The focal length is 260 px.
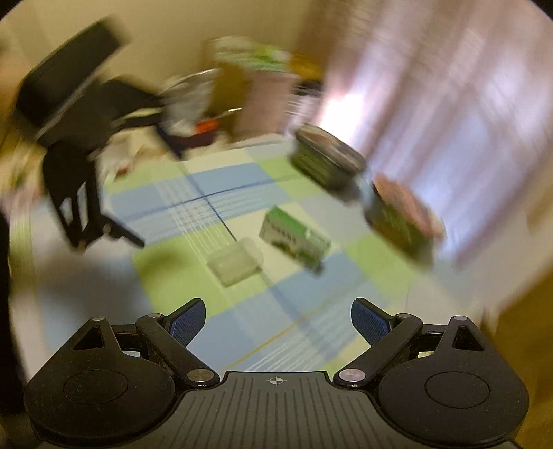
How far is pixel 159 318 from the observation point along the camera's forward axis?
0.291 ft

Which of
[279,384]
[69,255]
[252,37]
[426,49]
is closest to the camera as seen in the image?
[279,384]

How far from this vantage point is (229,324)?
329mm

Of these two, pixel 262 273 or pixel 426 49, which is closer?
pixel 262 273

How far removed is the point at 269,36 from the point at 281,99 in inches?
27.47

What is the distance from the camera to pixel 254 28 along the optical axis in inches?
50.90

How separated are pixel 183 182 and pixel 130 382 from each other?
488mm

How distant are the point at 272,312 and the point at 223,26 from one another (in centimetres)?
161.4

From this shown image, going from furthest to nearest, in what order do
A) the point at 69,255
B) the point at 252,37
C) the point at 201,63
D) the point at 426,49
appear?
the point at 252,37
the point at 201,63
the point at 426,49
the point at 69,255

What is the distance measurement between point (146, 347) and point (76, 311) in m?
0.29

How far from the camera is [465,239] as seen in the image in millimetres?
1217

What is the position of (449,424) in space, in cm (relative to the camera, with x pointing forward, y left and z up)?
(3.4, -3.5, -3.8)

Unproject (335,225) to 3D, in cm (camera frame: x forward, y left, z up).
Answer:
(54.5, -12.5, 2.9)

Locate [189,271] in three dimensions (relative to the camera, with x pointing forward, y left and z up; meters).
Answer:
(0.362, 0.129, -0.048)

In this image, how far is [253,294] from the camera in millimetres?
375

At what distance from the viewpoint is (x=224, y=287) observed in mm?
365

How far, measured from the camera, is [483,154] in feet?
3.26

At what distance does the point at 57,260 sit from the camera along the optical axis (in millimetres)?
283

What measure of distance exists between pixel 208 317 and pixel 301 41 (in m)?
2.00

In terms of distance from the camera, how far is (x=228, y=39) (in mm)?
1151

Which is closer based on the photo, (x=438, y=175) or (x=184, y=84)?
(x=184, y=84)

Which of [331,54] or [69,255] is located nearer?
[69,255]

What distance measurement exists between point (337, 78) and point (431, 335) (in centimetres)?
177.6
